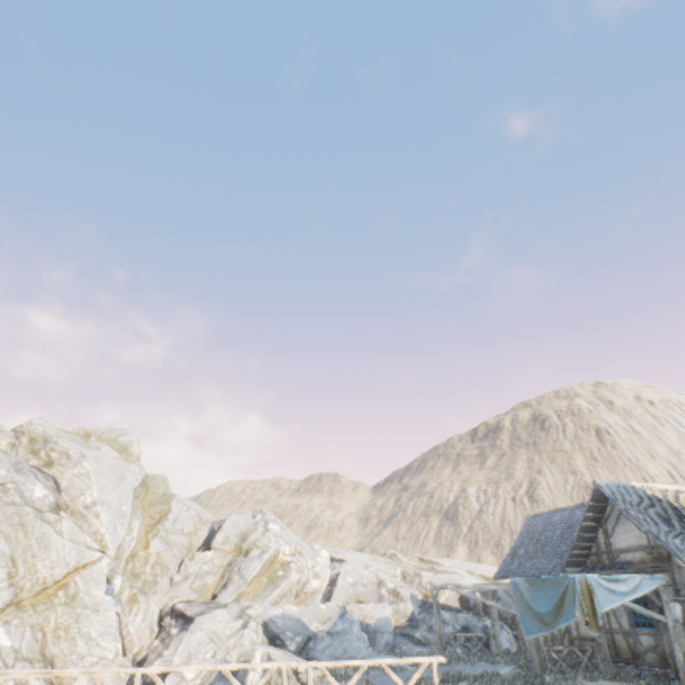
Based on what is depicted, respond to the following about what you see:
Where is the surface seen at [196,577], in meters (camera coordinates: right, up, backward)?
(-7.41, -11.98, -23.61)

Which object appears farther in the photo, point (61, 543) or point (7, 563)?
point (61, 543)

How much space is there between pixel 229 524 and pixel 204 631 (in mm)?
7968

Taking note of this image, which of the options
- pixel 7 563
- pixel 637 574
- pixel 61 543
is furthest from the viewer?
pixel 61 543

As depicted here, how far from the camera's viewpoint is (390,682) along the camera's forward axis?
15014 mm

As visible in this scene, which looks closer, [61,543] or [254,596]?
[61,543]

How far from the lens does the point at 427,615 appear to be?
25.7 m

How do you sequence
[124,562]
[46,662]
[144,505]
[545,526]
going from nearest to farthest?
1. [46,662]
2. [124,562]
3. [545,526]
4. [144,505]

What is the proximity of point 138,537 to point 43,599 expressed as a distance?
234 inches

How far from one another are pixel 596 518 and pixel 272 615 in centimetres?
1400

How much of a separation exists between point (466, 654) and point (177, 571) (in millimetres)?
14402

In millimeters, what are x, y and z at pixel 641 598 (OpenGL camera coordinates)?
(9934, -8691, -16837)

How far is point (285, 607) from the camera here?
865 inches

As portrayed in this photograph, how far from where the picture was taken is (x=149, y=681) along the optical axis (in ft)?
58.6

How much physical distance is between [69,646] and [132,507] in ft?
27.2

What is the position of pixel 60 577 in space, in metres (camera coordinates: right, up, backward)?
(-11.80, -9.90, -19.09)

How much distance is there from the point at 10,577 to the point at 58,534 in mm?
2715

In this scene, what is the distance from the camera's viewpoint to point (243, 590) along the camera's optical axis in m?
22.6

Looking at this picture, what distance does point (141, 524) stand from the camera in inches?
977

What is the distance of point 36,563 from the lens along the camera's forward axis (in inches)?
741

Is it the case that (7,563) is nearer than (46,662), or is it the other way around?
(46,662)

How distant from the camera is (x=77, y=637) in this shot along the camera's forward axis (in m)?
18.1

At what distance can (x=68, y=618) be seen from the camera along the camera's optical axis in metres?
18.3
